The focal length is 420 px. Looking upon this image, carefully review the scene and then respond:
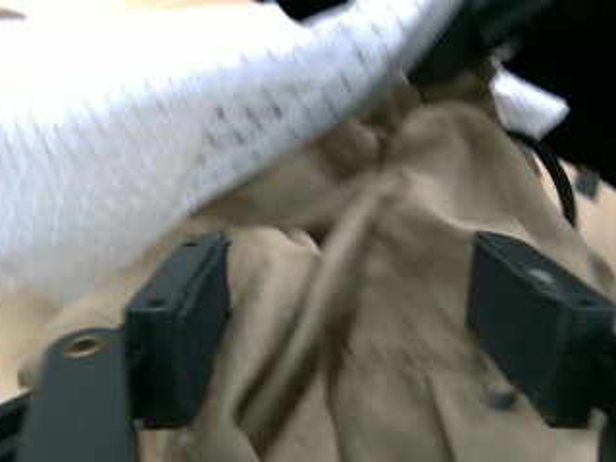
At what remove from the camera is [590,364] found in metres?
0.062

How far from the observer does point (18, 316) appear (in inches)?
7.41

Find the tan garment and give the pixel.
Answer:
(391, 289)

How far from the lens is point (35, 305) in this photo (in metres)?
0.192

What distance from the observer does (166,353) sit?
0.223 feet
